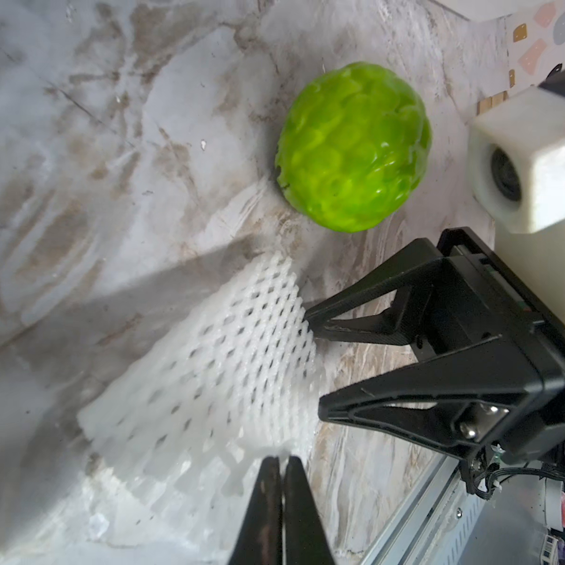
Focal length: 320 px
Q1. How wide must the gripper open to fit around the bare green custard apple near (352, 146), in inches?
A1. 2.7 inches

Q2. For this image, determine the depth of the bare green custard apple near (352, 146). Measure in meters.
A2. 0.134 meters

